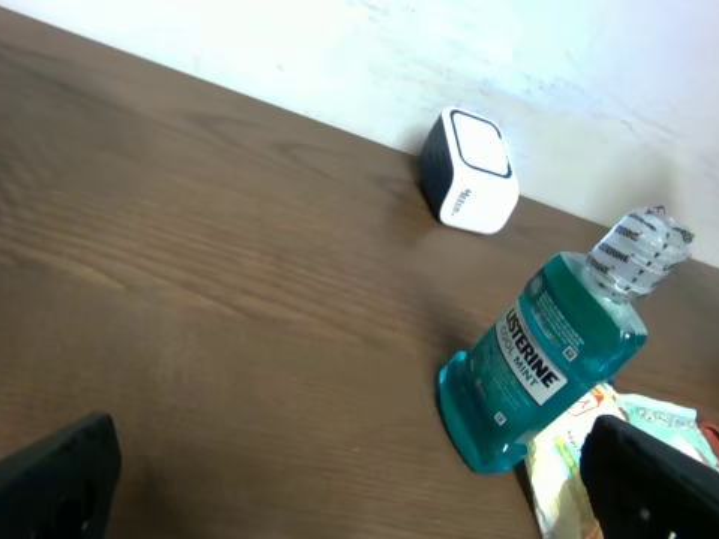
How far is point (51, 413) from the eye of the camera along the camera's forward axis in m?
0.224

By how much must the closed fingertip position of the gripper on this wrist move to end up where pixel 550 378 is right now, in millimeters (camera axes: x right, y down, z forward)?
(102, 22, 158)

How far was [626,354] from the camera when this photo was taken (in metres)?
0.233

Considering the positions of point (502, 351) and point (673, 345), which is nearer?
point (502, 351)

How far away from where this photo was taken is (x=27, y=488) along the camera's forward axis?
68mm

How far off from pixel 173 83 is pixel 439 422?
43.9 cm

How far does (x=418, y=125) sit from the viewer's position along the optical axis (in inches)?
24.17

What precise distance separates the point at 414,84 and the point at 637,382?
0.399 meters

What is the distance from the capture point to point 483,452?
0.291 m

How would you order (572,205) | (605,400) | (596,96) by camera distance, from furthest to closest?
(572,205) > (596,96) > (605,400)

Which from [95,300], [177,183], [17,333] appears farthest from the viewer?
[177,183]

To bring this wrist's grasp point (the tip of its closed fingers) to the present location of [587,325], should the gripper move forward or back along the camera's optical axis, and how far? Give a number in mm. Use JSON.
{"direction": "forward", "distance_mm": 141}

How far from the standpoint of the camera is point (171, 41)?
523mm

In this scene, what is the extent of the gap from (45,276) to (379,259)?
0.252 m

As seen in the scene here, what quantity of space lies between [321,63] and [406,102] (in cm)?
11.3

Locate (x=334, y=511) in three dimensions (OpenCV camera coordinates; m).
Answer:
(-0.013, 0.124, 0.247)

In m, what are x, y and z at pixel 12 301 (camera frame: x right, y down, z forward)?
(-0.188, 0.017, 0.257)

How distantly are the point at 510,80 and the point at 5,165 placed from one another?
52.4cm

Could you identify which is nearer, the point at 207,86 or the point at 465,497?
the point at 465,497

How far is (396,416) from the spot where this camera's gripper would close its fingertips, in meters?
0.224

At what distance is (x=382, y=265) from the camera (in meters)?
0.426

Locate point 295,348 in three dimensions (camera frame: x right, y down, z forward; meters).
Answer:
(-0.042, 0.051, 0.317)

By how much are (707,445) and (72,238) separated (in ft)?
1.615

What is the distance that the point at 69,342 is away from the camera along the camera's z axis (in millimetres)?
254

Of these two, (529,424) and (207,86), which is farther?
(207,86)

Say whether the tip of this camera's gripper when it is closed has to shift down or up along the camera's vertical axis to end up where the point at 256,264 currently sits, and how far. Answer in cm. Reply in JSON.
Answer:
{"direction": "up", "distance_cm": 3.8}

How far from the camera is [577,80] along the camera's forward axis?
596 millimetres
